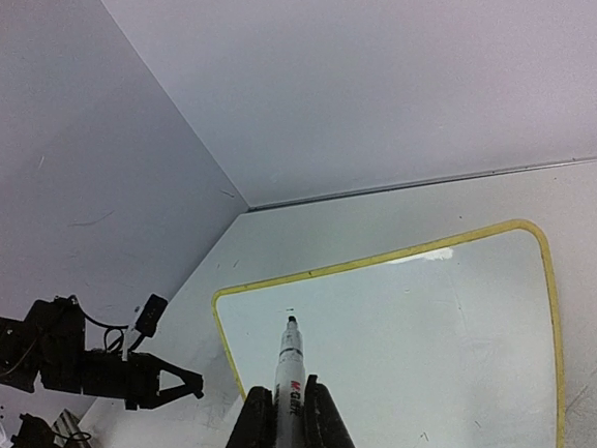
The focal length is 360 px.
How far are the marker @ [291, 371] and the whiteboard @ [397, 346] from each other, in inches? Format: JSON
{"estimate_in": 6.4}

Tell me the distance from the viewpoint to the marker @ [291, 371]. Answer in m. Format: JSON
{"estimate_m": 0.105}

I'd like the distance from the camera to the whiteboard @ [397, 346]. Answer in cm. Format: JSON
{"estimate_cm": 24.4}

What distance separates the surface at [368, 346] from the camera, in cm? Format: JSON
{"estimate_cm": 25.5}

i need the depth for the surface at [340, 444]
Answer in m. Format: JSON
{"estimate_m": 0.064}

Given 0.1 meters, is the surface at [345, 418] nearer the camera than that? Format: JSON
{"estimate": false}

